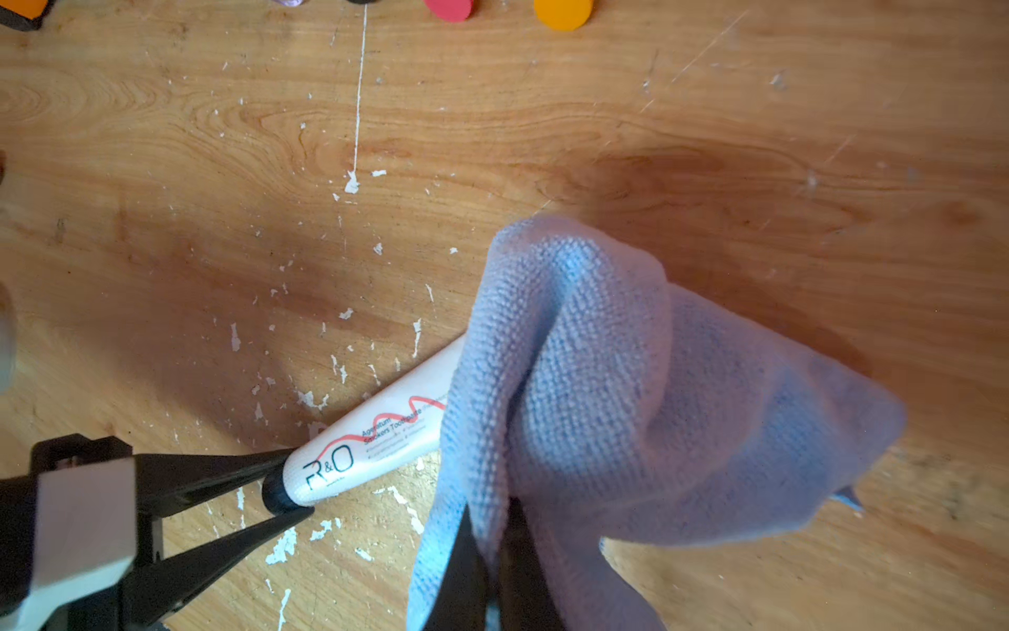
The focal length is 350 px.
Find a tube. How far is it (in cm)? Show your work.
Position in the image: (390, 430)
Endpoints: (356, 408), (396, 467)
Size in pixels = √((396 - 356)² + (467 - 408)²) = 71 px
Real size ≈ 3.7 cm
Distance from the camera = focal length × real size / size in pixels = 350 × 3.7 / 71 = 18.2 cm
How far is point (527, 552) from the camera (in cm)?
7.0
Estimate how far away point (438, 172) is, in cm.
20.3
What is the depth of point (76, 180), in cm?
33.0
